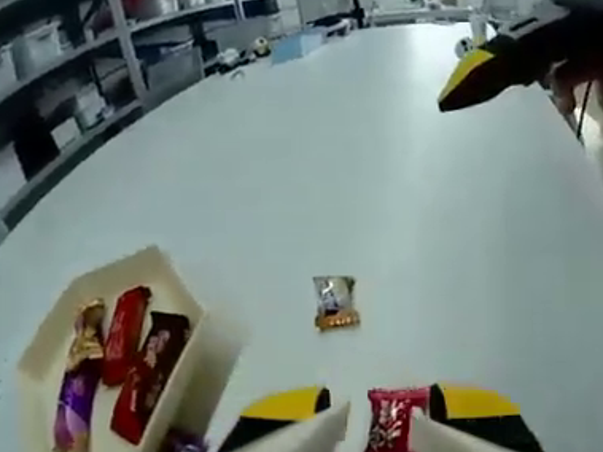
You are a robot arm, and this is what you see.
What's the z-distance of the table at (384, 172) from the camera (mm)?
I'd say 322 millimetres.
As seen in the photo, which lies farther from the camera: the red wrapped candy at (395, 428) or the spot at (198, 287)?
The spot at (198, 287), I'd say.
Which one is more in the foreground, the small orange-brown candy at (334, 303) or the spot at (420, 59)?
That's the small orange-brown candy at (334, 303).
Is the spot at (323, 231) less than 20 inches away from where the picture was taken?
Yep
